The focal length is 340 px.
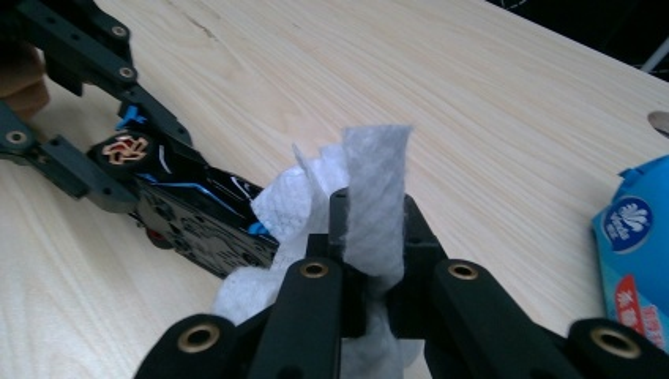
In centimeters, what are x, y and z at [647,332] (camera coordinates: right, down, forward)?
(13.6, 6.2, 14.9)

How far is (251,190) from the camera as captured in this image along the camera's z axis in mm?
149

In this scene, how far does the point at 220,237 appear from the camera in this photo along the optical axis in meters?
0.140

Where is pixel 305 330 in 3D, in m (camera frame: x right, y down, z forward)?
(-0.005, 0.022, 0.054)

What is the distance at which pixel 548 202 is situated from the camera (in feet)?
0.762

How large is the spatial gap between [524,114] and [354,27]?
0.191 meters

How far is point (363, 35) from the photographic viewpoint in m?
0.354

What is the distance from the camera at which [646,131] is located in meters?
0.296

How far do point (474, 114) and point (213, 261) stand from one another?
23.4 centimetres

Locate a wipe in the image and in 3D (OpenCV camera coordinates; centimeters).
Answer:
(374, 198), at (0.9, 0.2, 7.3)

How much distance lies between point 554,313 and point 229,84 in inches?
10.74

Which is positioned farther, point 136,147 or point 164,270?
point 164,270

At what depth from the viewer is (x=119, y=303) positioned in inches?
6.46

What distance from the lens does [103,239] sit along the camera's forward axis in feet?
0.605

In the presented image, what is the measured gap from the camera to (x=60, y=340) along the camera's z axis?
0.152 metres

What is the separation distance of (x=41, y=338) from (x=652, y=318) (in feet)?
0.883

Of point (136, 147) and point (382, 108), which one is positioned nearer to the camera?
point (136, 147)

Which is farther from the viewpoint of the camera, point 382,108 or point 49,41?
point 382,108
